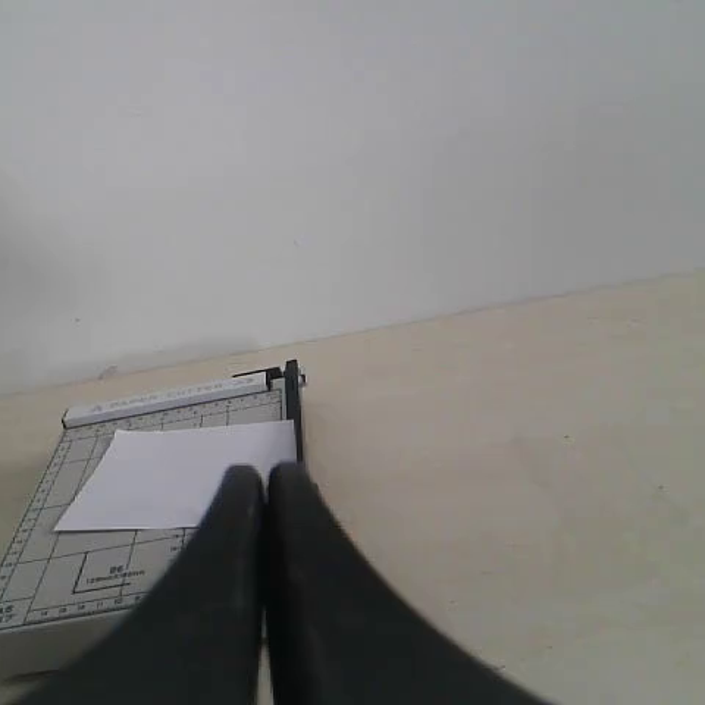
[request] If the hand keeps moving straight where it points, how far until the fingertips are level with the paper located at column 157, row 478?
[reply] 0.311 m or so.
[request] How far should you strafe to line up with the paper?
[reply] It's 0.069 m left.
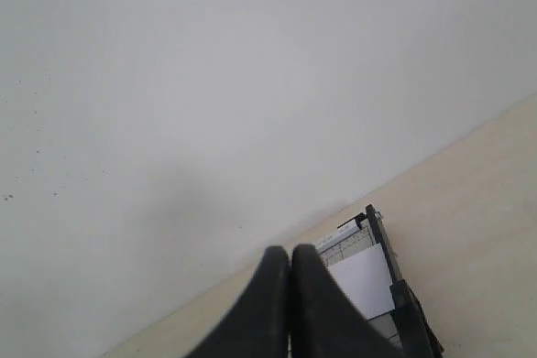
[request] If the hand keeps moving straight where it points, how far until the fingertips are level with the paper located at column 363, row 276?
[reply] 0.293 m or so.
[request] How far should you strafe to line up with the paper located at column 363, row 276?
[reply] It's 0.078 m right.
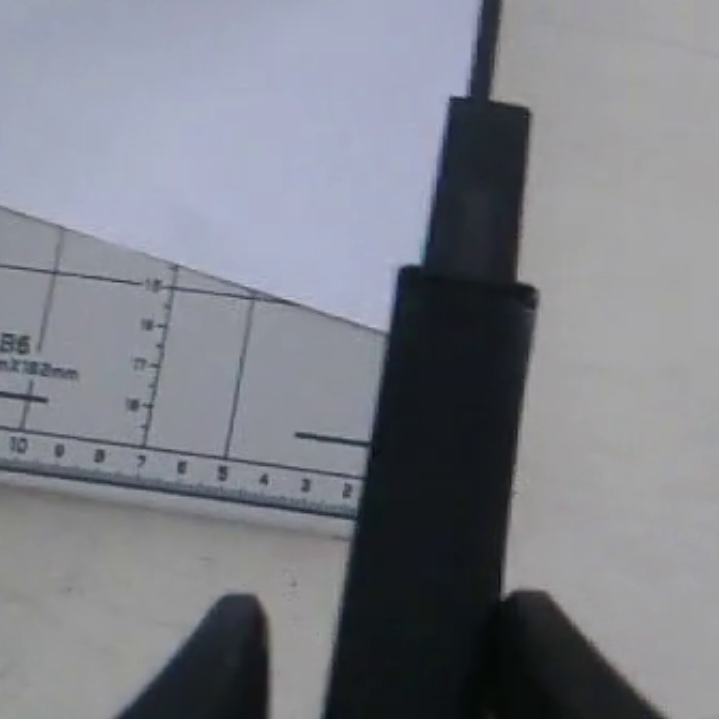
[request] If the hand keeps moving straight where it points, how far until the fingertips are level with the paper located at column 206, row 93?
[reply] 0.181 m or so.
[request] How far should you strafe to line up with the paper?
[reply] It's 0.043 m left.
